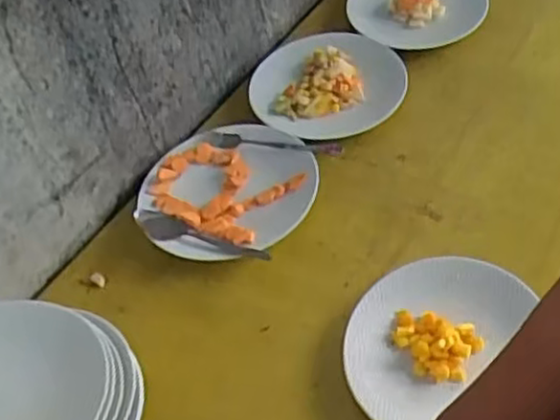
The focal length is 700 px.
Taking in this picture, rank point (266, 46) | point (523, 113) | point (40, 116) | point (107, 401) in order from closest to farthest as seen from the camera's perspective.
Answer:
point (107, 401), point (40, 116), point (523, 113), point (266, 46)

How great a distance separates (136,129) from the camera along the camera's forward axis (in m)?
0.862

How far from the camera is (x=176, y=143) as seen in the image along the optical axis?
92.3 centimetres

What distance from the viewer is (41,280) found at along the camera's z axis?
0.822m

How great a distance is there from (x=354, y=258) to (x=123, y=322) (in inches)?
9.68

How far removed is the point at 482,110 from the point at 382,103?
132mm

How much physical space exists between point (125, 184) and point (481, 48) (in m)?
0.497

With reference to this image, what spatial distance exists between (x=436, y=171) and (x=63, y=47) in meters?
0.410

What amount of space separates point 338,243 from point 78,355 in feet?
0.903

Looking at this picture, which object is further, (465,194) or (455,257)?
(465,194)

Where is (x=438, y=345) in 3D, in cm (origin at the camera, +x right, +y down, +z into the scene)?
(15.0, 12.9, 64.3)

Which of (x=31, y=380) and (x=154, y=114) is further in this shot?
(x=154, y=114)

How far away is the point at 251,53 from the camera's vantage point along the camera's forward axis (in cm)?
98.6

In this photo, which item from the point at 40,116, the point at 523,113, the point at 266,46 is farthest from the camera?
the point at 266,46

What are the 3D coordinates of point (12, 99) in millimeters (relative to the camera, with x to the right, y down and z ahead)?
(-236, -101, 710)

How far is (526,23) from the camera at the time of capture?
3.091 ft

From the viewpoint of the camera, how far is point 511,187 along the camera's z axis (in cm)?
78.6

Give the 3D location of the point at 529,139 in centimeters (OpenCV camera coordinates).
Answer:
(31.2, -9.0, 83.2)

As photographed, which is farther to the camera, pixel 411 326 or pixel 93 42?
pixel 93 42

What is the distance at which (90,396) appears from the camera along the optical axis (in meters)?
0.688

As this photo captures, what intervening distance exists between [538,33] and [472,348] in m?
0.502

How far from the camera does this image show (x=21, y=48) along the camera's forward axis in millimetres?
698

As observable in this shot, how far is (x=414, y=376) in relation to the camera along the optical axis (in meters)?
0.647
